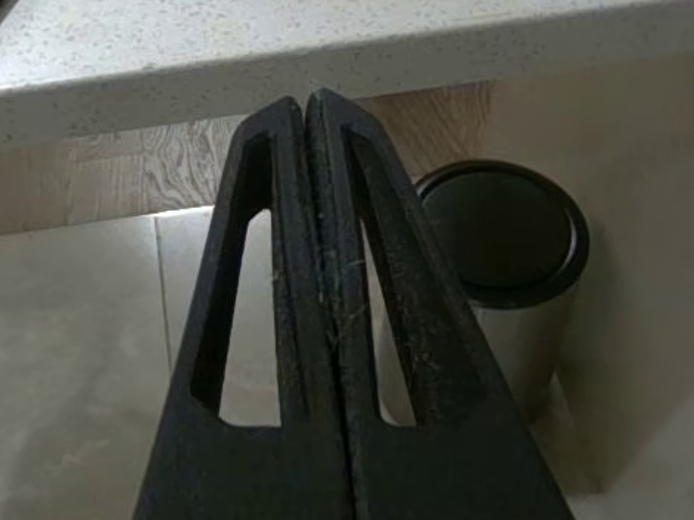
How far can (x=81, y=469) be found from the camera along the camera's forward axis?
1209 millimetres

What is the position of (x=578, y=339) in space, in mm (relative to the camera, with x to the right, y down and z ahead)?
(273, 92, 1200)

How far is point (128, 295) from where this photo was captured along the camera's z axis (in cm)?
136.8

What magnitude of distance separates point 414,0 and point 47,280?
1039 mm

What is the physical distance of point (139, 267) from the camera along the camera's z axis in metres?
1.397

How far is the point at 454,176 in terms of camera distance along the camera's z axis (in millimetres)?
1102

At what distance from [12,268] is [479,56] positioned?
1.088m

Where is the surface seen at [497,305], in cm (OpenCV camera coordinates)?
(14.9, 4.3, 100.1)

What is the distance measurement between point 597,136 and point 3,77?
758mm

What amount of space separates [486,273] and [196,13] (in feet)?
2.046

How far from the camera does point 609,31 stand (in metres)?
0.473

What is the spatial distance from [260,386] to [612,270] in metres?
0.472

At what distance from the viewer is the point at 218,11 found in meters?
0.457

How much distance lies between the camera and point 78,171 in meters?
1.507

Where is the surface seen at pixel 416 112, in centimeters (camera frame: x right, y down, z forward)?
(11.2, -24.8, 159.9)

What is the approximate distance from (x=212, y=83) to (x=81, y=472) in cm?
88.8

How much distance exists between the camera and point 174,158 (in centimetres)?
153.2

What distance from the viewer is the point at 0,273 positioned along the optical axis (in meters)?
1.379
